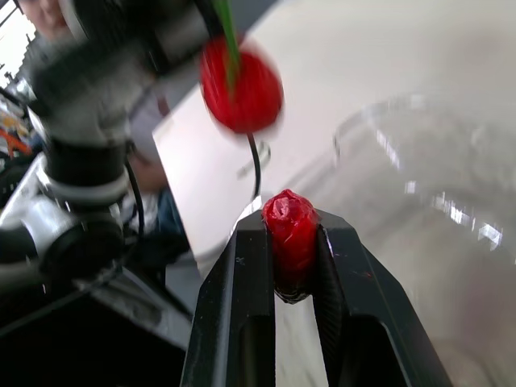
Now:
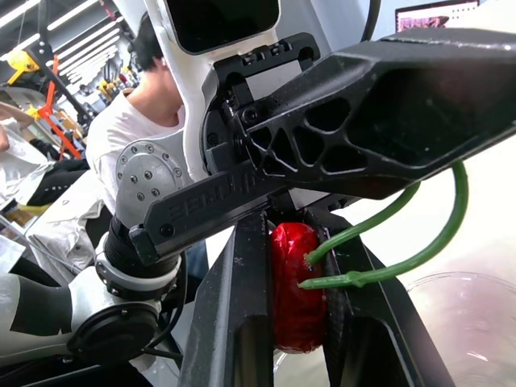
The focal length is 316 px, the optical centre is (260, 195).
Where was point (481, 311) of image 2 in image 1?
[412, 157]
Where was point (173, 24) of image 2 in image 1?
out of view
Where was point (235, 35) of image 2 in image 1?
out of view
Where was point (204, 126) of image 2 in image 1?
out of view
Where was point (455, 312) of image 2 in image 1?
[390, 165]
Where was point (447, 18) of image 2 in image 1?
out of view
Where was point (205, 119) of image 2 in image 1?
out of view
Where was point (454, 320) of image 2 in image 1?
[390, 172]
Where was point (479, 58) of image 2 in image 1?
out of view
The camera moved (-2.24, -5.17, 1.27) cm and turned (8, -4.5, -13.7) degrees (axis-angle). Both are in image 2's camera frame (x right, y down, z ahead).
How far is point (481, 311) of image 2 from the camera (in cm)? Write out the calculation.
Same point in image 1: (412, 157)
Lens distortion: small
Without the rotation = (412, 157) rotated by (-8, 4.5, 13.7) degrees = (443, 242)
Parallax in y = 242 − 311 = -69 px
Pixels from centre = 242 − 195 = 47 px
Depth = (focal length × move down − pixels from centre × move ahead) / parallax = (316 × (-5.17) − 47 × 1.27) / (-69) = (-1633.72 − 59.69) / (-69) = -1693.41 / (-69) = 24.5 cm
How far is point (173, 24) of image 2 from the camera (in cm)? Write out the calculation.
Same point in image 1: out of view, so can't triangulate
Depth ≈ 10.3 cm
